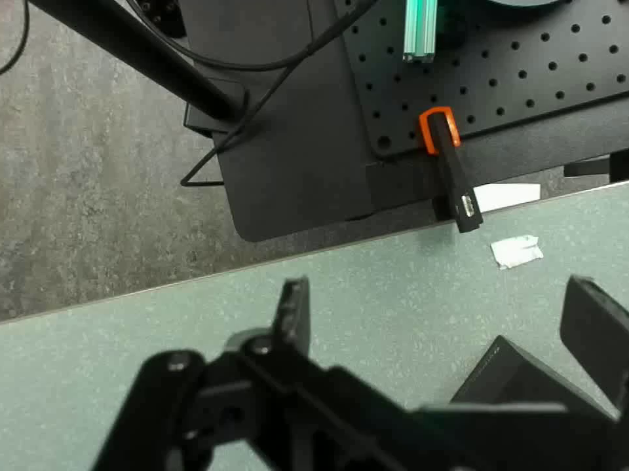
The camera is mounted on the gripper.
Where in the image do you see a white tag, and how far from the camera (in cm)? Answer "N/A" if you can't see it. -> (519, 255), 43.6 centimetres
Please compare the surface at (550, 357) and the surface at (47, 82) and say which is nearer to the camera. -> The surface at (550, 357).
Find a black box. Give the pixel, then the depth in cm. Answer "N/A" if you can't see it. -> (484, 373), 41.8 centimetres
